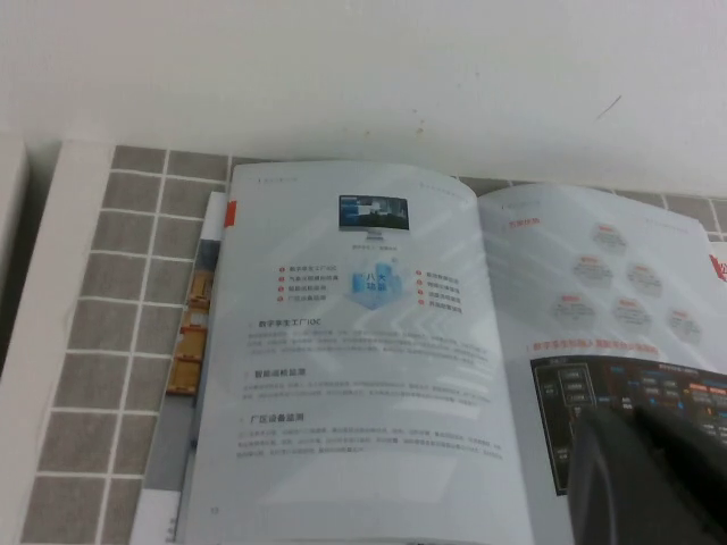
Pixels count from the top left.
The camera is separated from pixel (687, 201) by 25.3 inches.
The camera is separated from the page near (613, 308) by 20.3 inches.
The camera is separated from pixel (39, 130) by 21.4 inches.
